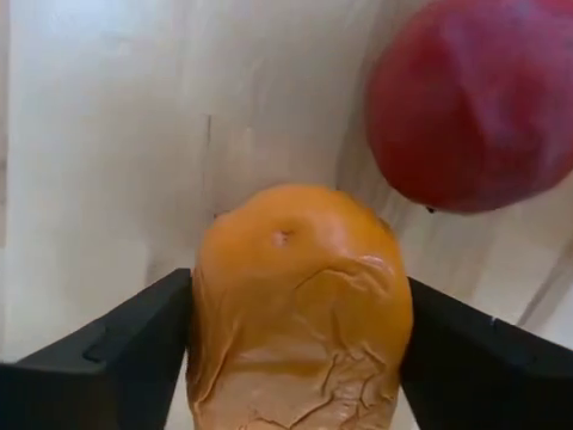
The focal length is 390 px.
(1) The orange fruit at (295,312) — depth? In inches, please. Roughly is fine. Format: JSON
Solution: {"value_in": 3}
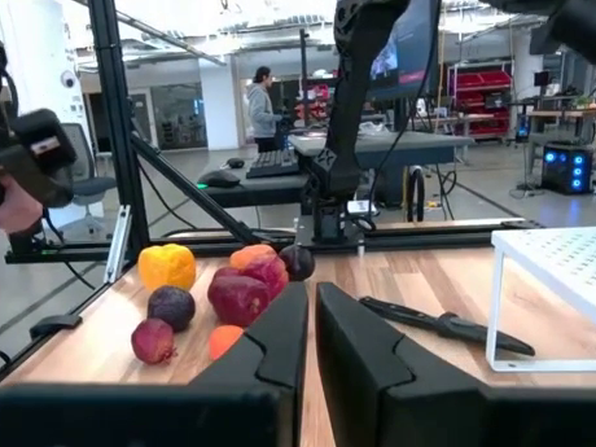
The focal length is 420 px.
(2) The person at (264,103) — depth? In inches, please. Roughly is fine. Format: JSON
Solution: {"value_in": 173}
